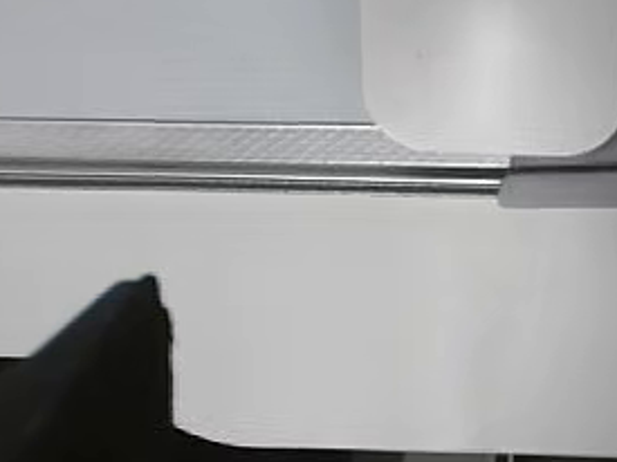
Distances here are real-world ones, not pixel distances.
<question>How far do you reckon the point at [321, 371] is from the point at [499, 431]?</question>
<answer>About 52 mm</answer>
<question>Looking at this photo, what's the depth of the point at [321, 371]?</question>
<answer>About 314 mm</answer>
<question>Farther one, the point at [600, 268] or the point at [1, 303]?</question>
<answer>The point at [1, 303]</answer>
<question>How far off is the point at [499, 431] from whoever took this picture?</question>
<answer>About 307 mm</answer>
<question>what is distance between the point at [508, 447] and the point at [1, 303]</question>
<answer>About 149 mm</answer>
<question>For the log: distance between the point at [431, 137] and the point at [600, 268]?</question>
<answer>About 65 mm</answer>
